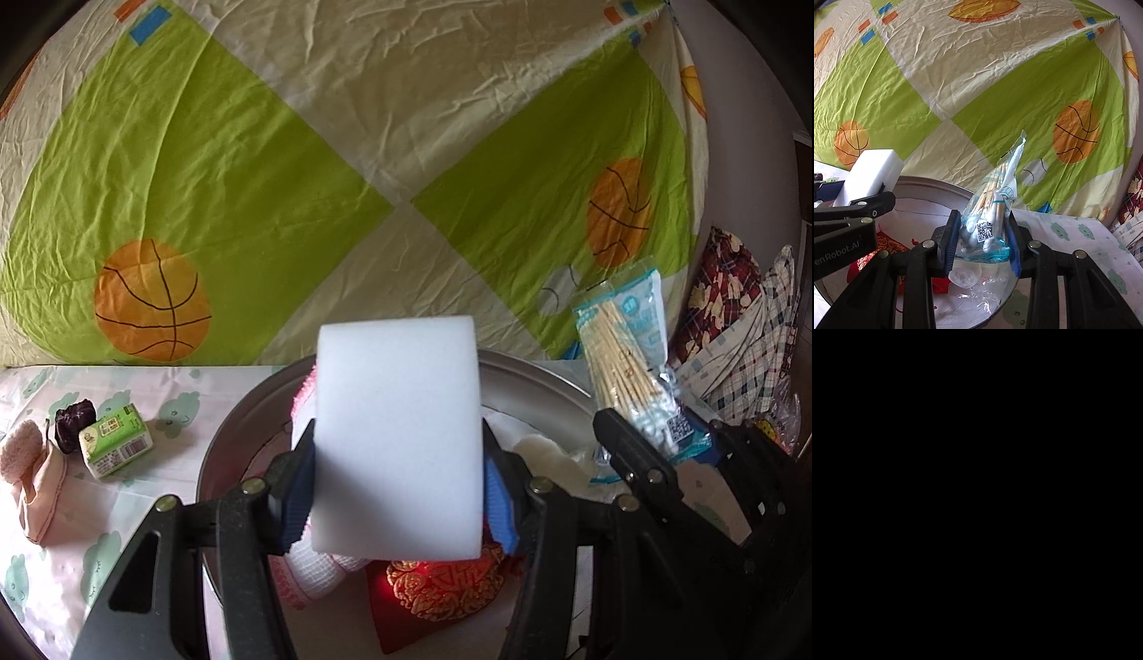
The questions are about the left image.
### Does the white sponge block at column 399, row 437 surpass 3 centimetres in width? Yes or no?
yes

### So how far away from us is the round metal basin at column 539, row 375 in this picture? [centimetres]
approx. 24.4 centimetres

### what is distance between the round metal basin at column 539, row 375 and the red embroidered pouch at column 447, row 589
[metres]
approx. 0.187 metres

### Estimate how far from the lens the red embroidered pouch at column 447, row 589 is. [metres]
approx. 0.110 metres

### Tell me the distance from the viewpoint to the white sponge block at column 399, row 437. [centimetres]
approx. 9.7 centimetres

